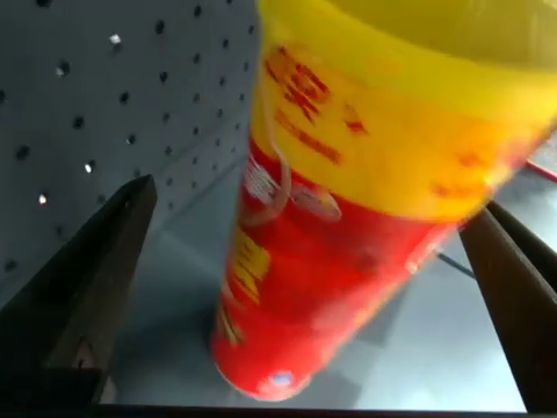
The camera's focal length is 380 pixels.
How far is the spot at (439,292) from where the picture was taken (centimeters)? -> 27.8 cm from the camera.
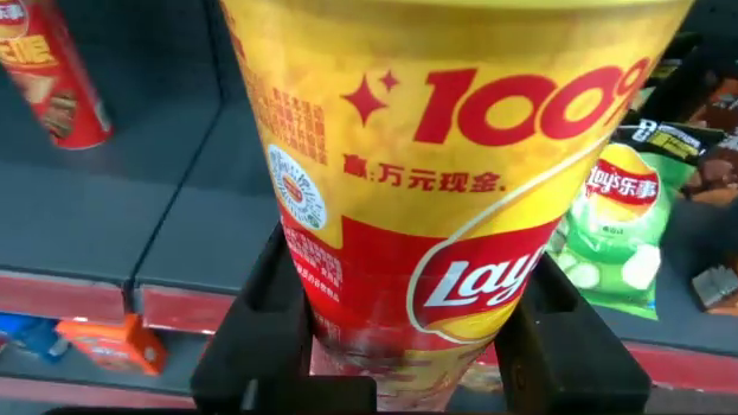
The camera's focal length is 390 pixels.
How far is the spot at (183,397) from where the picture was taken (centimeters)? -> 69.3 cm from the camera.
